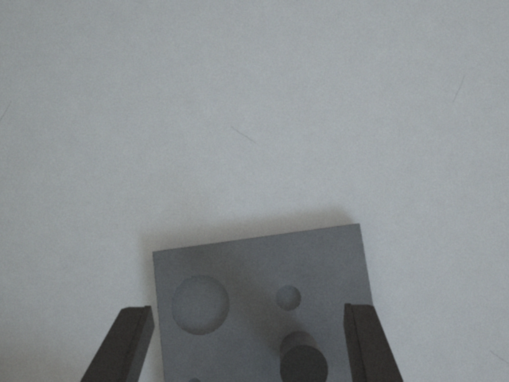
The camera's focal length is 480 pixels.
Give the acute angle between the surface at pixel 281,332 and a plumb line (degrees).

89

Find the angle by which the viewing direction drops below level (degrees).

80

